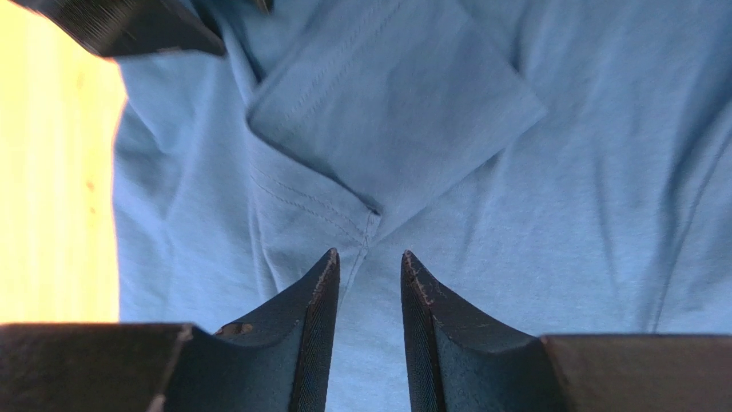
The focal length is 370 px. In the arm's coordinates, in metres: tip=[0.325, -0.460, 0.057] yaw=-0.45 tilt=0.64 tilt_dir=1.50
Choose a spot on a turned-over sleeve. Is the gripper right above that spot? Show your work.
Turned-over sleeve: at (394, 94)
Going straight down, the gripper lands at: (390, 226)
Error right in the image ≈ 0.000 m
Error up in the image ≈ 0.062 m
Image right, in the arm's axes = (cos(yaw), sin(yaw)) = (cos(-0.45), sin(-0.45)) = (0.900, -0.435)
Image up, in the arm's axes = (-sin(yaw), cos(yaw)) = (0.435, 0.900)
Move = error right * image right + error up * image up = 0.000 * (0.900, -0.435) + 0.062 * (0.435, 0.900) = (0.027, 0.056) m
Goal = tip + move = (0.325, -0.460) + (0.027, 0.056) = (0.352, -0.404) m
Distance to move = sqrt(0.027^2 + 0.056^2) = 0.062 m
Lined up (within 0.02 m)? 0.062 >= 0.02, so no
